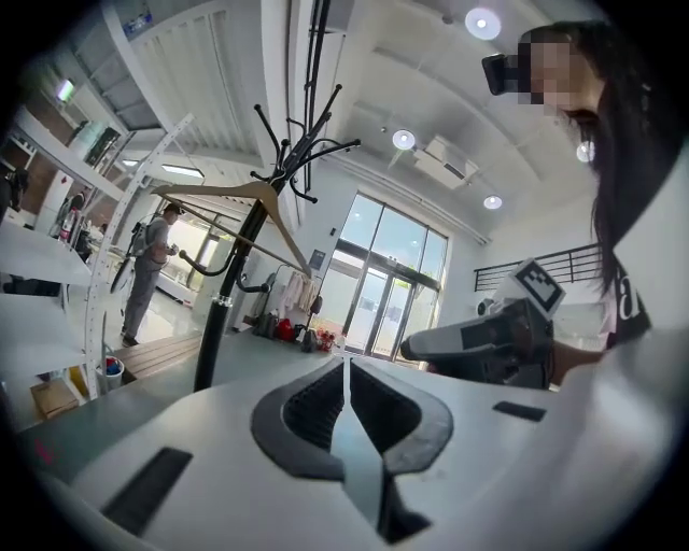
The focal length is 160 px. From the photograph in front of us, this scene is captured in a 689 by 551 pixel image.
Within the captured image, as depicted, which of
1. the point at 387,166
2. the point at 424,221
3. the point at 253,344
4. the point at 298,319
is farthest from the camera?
the point at 424,221

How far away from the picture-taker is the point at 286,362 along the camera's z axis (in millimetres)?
2213

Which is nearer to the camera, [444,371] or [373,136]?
[444,371]

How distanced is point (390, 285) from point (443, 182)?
138.55 inches

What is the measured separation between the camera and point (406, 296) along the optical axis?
4.61 m

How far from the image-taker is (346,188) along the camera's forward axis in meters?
4.28

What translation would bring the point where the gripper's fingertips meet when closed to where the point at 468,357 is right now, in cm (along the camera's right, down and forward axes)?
(10.1, 1.9, 0.7)

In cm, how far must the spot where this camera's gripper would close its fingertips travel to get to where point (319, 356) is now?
318.9

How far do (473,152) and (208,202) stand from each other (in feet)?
23.10

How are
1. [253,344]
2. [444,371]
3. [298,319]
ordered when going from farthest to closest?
[298,319] → [253,344] → [444,371]

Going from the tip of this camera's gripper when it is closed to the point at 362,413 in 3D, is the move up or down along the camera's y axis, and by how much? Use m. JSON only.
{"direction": "down", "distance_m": 0.031}

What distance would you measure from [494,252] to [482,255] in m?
0.47

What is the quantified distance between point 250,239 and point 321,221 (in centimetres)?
384.2

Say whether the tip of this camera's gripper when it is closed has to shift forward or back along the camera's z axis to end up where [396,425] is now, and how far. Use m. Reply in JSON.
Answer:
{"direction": "back", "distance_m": 0.052}

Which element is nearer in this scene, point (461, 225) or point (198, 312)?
point (198, 312)

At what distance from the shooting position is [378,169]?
4.17 metres

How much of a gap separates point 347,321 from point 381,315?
1.00m

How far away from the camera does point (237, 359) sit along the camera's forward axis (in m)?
1.74

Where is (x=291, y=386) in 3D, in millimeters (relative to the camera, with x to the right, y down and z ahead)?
(-25, 50, 64)

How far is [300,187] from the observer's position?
274.2cm

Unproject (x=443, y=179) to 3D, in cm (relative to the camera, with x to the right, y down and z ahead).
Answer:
(280.2, -286.6, 392.9)

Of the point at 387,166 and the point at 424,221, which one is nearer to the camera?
the point at 387,166

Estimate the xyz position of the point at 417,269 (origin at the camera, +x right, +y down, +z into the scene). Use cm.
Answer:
(215.7, -22.9, 477.1)

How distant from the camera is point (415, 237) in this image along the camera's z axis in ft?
16.18

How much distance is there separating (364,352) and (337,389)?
4421 mm

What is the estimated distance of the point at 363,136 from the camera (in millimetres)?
3757

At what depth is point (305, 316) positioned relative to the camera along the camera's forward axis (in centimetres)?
345.9
